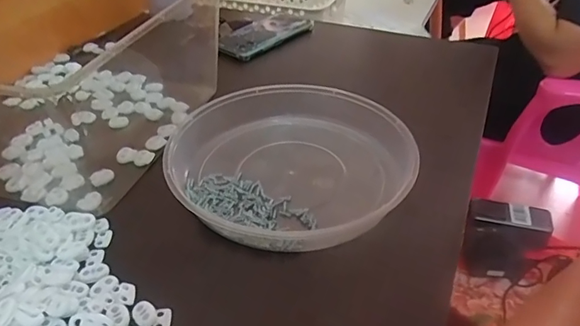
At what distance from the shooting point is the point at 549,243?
0.751 metres

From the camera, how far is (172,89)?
0.638 m

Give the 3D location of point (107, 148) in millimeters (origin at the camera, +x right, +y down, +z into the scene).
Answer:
(-199, -16, 507)

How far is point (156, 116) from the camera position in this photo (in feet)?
1.805

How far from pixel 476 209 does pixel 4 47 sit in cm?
75.4

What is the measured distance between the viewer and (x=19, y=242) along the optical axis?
1.265 feet

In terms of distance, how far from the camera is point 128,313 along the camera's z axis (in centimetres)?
34.0

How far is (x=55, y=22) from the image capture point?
701 millimetres

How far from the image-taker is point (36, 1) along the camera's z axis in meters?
0.658

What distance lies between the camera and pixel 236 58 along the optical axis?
687mm

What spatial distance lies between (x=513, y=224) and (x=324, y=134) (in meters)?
0.431

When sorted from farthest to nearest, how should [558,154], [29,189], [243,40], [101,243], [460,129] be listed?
[558,154] → [460,129] → [243,40] → [29,189] → [101,243]

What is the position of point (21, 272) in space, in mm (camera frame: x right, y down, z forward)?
(-208, 85, 360)

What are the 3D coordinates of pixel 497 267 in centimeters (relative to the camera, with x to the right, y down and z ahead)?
(33.4, 16.8, 74.9)

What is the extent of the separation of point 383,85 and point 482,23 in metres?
1.657

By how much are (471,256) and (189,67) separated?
53.4 centimetres

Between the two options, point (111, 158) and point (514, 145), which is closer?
point (111, 158)

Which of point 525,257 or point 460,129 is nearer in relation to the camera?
point 525,257

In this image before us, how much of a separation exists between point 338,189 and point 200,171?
137 millimetres

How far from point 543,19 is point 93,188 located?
842 millimetres

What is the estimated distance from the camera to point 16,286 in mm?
344

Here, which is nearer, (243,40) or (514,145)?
(243,40)

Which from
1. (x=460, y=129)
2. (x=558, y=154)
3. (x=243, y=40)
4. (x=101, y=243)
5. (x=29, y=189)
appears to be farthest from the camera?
(x=558, y=154)
